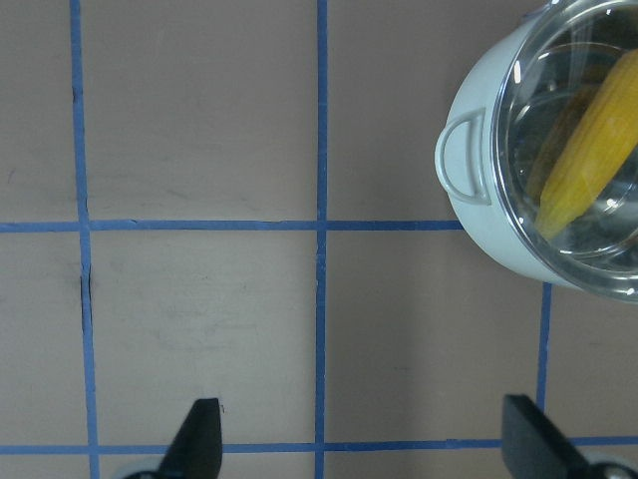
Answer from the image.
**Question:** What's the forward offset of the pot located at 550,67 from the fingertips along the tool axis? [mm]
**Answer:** 270 millimeters

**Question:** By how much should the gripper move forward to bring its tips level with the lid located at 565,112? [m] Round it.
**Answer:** 0.28 meters

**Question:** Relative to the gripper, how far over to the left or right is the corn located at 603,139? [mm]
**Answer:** right by 221 millimeters

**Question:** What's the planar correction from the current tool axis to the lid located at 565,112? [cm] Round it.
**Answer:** right by 21 centimeters, then up by 15 centimeters

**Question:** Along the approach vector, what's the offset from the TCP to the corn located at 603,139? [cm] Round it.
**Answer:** 23 centimeters

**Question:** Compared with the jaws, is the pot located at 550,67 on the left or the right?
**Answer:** right

